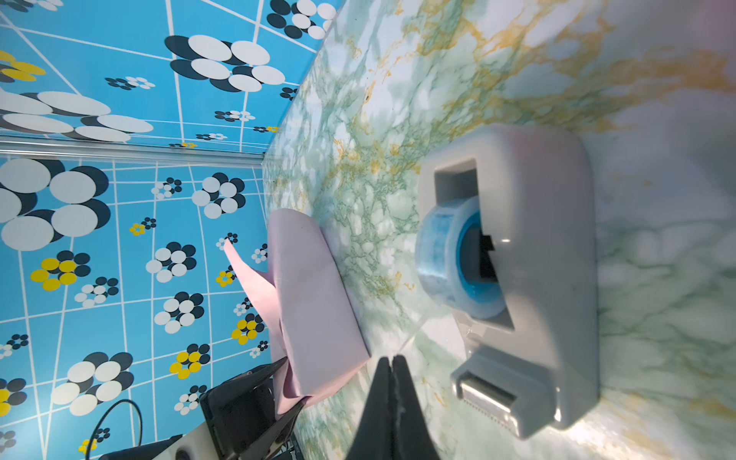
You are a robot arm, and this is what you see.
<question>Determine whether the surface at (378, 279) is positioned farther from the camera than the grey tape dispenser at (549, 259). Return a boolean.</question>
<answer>true</answer>
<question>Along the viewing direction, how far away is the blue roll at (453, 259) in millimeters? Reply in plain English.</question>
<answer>Estimated at 93 mm.</answer>
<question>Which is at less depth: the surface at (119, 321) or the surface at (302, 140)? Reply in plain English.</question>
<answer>The surface at (302, 140) is closer to the camera.</answer>
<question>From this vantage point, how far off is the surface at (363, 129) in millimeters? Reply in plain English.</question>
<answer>I'd estimate 261 mm.</answer>
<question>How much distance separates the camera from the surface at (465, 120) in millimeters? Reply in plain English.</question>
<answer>The camera is 157 mm from the surface at (465, 120).</answer>
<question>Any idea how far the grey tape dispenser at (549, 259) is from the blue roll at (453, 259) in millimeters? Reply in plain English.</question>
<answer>Roughly 34 mm.</answer>
